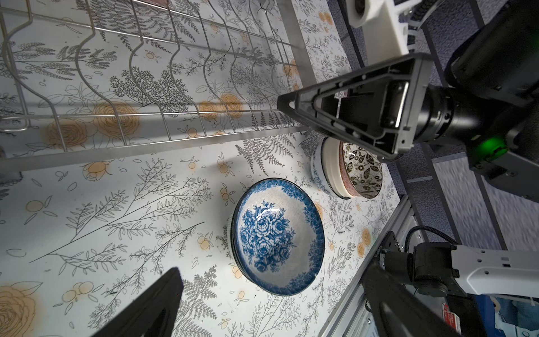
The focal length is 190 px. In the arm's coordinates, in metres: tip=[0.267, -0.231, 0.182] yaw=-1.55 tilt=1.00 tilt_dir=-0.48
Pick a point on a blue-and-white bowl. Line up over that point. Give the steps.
Blue-and-white bowl: at (278, 229)
Where the gripper would land: (186, 257)
Error right in the image ≈ 0.107 m
Error up in the image ≈ 0.030 m
Image right, in the arm's axes = (cos(yaw), sin(yaw)) = (cos(-1.55), sin(-1.55)) = (0.021, -1.000)
Image up, in the arm's axes = (-sin(yaw), cos(yaw)) = (1.000, 0.021)
Move = error right × image right + error up × image up = 0.107 × (0.021, -1.000) + 0.030 × (1.000, 0.021) = (0.032, -0.106) m
Goal = tip + move = (0.267, -0.231) + (0.032, -0.106) = (0.299, -0.337) m
Distance to move = √(0.032² + (-0.106)²) = 0.111 m
Lined up before the move (within 0.02 m)? 0.111 ≥ 0.02, so no
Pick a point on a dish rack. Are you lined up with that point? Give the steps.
Dish rack: at (197, 67)
Where the gripper would land: (186, 257)
Error right in the image ≈ -0.025 m (measured in the arm's xy plane; from this camera angle, the point appears right of the landing spot)
Error up in the image ≈ 0.241 m
Image right, in the arm's axes = (cos(yaw), sin(yaw)) = (cos(-1.55), sin(-1.55)) = (0.021, -1.000)
Image up, in the arm's axes = (-sin(yaw), cos(yaw)) = (1.000, 0.021)
Move = error right × image right + error up × image up = -0.025 × (0.021, -1.000) + 0.241 × (1.000, 0.021) = (0.240, 0.030) m
Goal = tip + move = (0.267, -0.231) + (0.240, 0.030) = (0.507, -0.201) m
Distance to move = √(0.240² + 0.030²) = 0.242 m
Lined up (within 0.02 m)? 0.242 ≥ 0.02, so no
